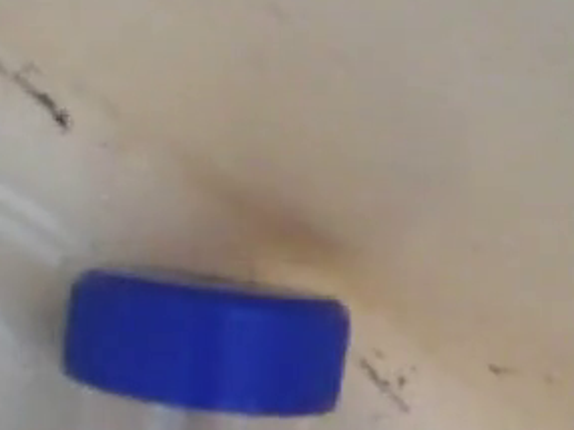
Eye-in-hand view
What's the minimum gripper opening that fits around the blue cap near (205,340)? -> About 0.6 inches.
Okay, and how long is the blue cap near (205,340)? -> About 1.3 inches.
